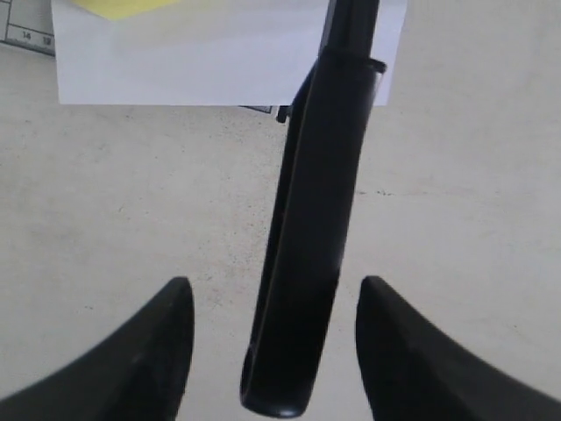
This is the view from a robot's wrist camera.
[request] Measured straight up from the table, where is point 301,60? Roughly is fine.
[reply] About 4 centimeters.
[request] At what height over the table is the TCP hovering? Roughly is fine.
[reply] About 17 centimeters.
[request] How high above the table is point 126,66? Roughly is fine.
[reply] About 4 centimeters.
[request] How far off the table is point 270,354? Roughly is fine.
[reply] About 18 centimeters.
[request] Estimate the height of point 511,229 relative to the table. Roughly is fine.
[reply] About 0 centimeters.
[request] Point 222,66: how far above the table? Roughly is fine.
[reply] About 4 centimeters.
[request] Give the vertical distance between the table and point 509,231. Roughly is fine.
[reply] About 0 centimeters.
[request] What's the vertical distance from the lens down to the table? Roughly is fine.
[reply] About 28 centimeters.
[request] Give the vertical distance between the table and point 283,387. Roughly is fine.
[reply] About 18 centimeters.
